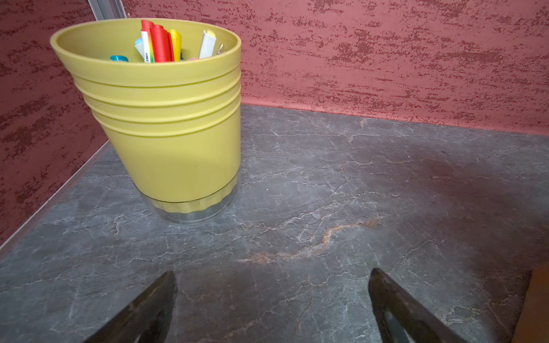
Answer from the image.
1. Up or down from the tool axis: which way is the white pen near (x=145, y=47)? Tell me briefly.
You'd move up.
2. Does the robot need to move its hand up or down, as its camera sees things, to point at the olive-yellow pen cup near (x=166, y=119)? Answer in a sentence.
The gripper, to aim squarely at the olive-yellow pen cup near (x=166, y=119), must move in the image up.
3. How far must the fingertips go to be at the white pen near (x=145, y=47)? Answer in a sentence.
The white pen near (x=145, y=47) lies roughly 188 mm from the fingertips.
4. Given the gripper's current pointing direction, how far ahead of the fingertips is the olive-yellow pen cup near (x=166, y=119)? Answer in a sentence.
Along the tool axis, the olive-yellow pen cup near (x=166, y=119) sits beyond the tool tip by 62 mm.
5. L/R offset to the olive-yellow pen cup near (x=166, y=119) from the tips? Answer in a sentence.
The side-to-side move that centers the gripper on the olive-yellow pen cup near (x=166, y=119) is 65 mm to the left.
